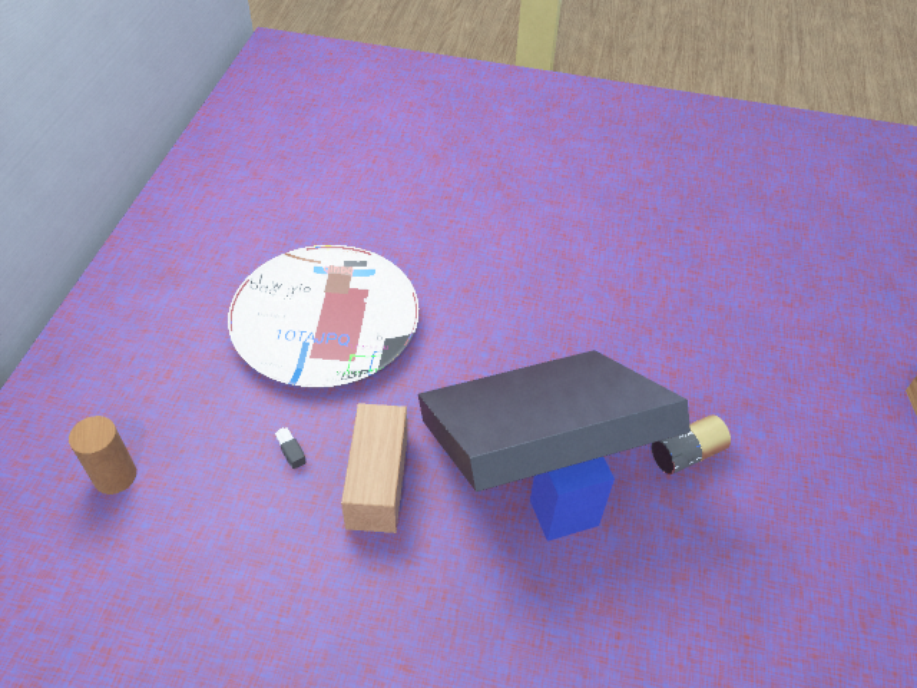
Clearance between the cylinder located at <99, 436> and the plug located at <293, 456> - 12.1 cm
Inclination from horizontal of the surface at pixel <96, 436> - 0°
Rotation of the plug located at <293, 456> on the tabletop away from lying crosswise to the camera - 58°
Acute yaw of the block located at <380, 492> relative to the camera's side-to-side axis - 86°
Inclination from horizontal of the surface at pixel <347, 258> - 26°
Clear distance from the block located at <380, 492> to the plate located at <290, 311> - 4.4 cm
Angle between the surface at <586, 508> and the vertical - 0°
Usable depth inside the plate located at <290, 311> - 1.3 cm
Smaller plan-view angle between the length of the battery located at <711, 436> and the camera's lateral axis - 27°
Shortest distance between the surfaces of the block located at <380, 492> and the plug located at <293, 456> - 4.3 cm
